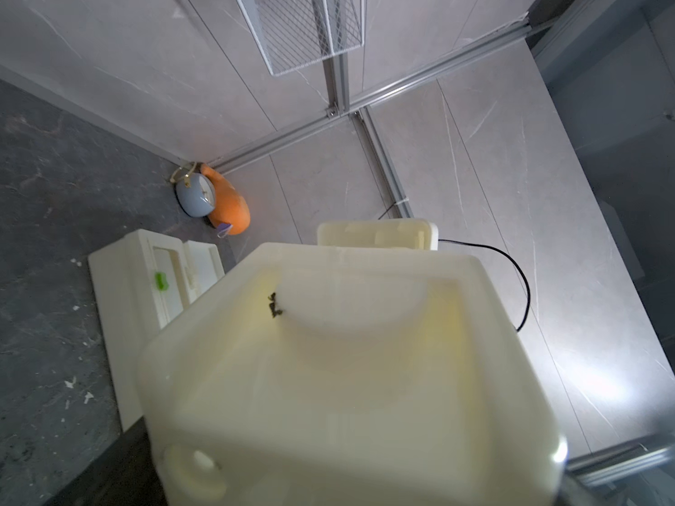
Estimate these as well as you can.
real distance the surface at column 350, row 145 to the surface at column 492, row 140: 37.8 cm
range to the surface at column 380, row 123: 84.2 cm
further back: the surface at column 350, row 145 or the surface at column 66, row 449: the surface at column 350, row 145
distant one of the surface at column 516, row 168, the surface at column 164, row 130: the surface at column 516, row 168
